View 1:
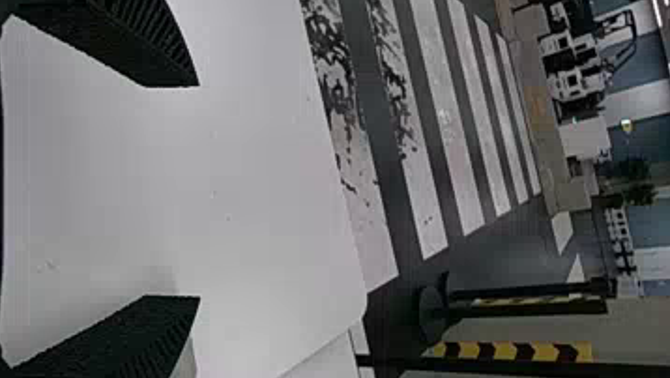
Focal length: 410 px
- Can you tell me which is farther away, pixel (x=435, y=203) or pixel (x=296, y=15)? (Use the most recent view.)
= pixel (x=435, y=203)
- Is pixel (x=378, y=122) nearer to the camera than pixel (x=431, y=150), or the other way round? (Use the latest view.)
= pixel (x=378, y=122)
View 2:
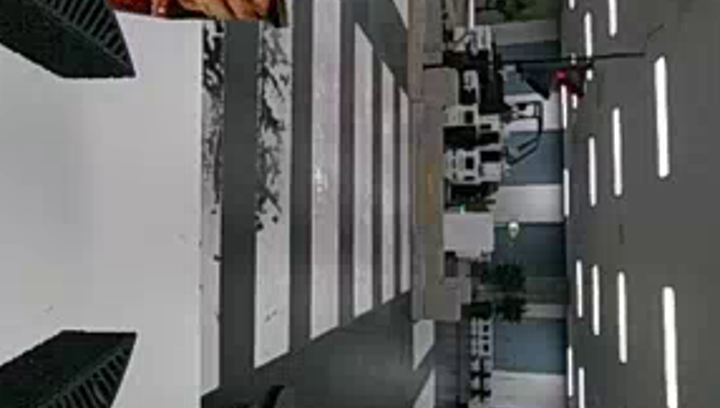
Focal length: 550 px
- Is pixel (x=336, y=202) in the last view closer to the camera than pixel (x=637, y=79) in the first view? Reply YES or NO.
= YES
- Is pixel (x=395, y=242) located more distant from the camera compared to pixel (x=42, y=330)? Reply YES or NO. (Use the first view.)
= YES
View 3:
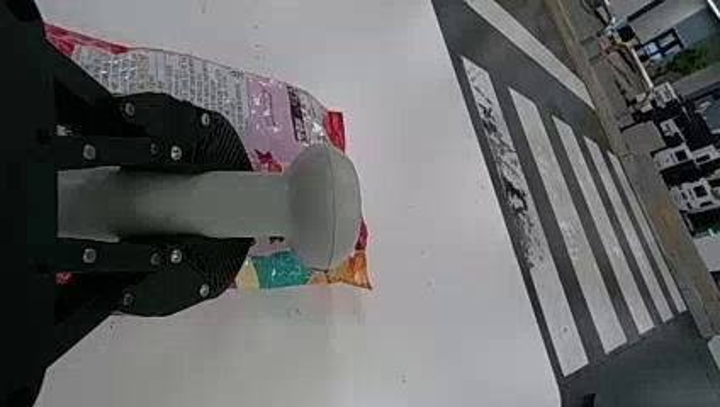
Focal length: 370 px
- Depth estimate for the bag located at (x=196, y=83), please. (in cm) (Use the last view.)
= 25
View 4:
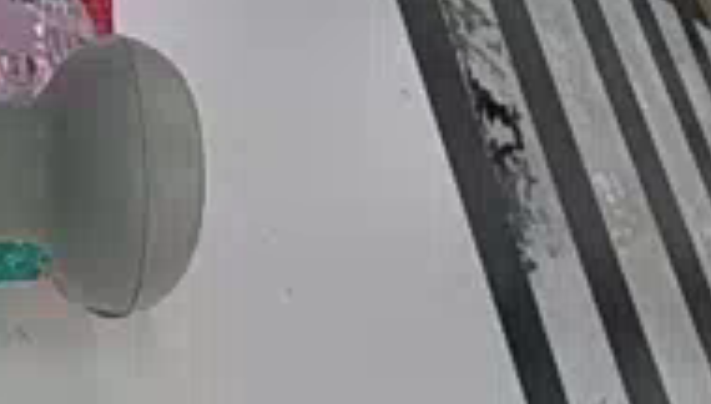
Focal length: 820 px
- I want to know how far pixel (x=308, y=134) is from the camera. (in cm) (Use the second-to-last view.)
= 30
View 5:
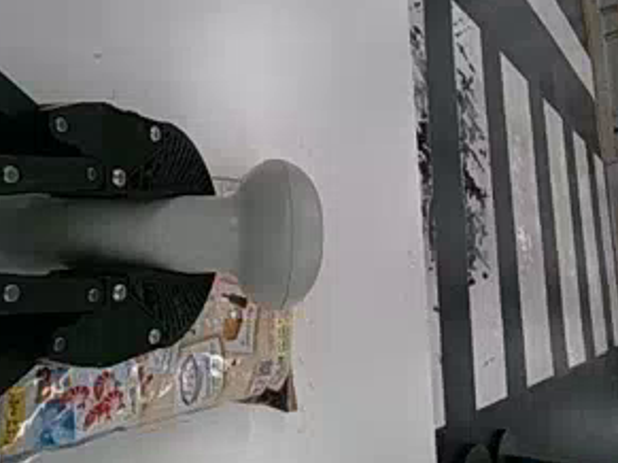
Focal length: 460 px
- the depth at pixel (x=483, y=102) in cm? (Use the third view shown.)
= 274
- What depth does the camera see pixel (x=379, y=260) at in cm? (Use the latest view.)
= 49
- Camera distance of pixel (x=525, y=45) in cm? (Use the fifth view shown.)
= 357
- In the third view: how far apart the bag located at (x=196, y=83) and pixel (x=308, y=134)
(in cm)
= 9
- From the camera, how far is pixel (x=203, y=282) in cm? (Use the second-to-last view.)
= 39
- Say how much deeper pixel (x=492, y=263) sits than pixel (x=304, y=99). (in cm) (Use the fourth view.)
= 180
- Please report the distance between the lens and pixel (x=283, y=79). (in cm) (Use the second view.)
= 280
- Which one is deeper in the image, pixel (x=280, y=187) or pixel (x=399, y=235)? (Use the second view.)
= pixel (x=399, y=235)
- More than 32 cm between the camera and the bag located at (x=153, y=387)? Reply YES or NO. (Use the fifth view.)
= NO
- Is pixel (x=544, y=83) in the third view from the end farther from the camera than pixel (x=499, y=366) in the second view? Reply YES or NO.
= NO
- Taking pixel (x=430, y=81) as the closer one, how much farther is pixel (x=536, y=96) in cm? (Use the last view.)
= 134
